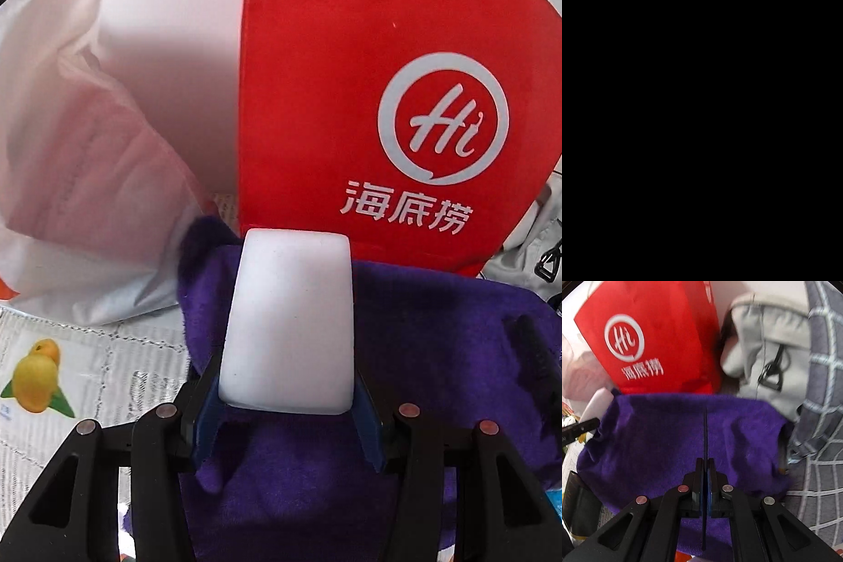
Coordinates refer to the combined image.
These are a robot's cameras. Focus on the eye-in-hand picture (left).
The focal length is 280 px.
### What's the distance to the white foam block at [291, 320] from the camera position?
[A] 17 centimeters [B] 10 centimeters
B

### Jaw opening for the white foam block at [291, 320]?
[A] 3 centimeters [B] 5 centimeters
B

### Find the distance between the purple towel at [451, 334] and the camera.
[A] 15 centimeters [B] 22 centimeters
B

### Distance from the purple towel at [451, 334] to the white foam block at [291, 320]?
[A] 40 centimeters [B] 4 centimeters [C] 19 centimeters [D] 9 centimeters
C

